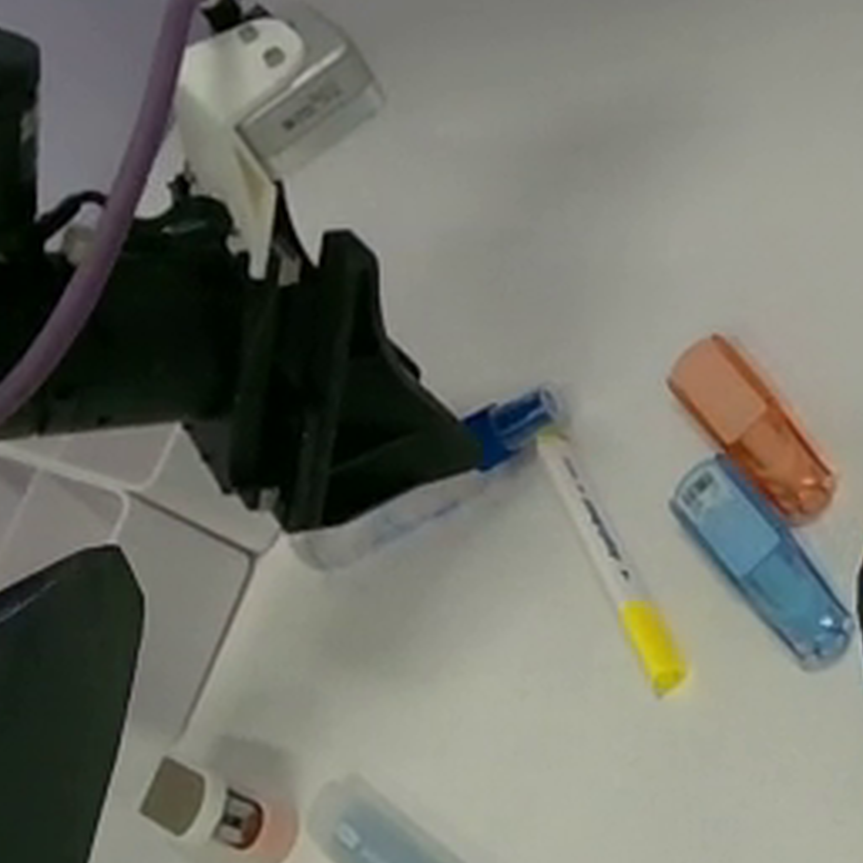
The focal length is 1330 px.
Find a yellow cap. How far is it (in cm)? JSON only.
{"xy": [646, 629], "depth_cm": 43.3}
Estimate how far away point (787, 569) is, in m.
0.403
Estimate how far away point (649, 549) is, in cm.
45.7
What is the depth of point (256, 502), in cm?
42.4
